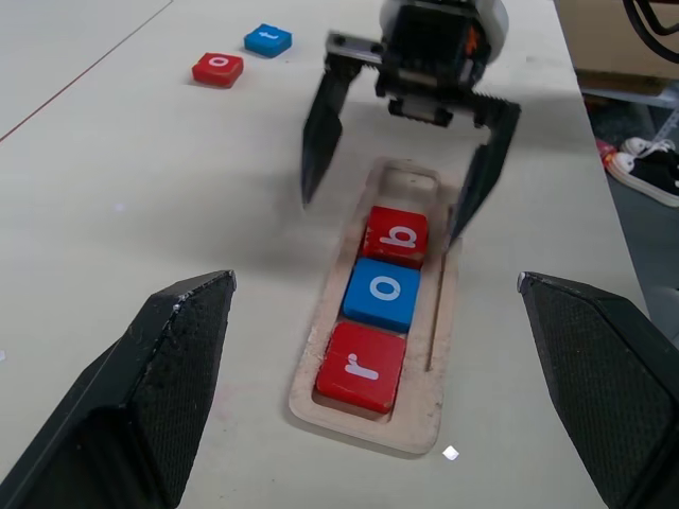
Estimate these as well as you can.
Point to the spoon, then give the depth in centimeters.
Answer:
No spoon in this image
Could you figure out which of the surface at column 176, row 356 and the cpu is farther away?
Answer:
Not in the image
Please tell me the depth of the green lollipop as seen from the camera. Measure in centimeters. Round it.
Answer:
No green lollipop visible
Tell me whether the wooden tray is closer to the camera than the surface at column 168, row 91.
Answer:
Yes
what depth is the surface at column 256, row 418 at
Measure in centimeters. Round it.
Answer:
16 cm
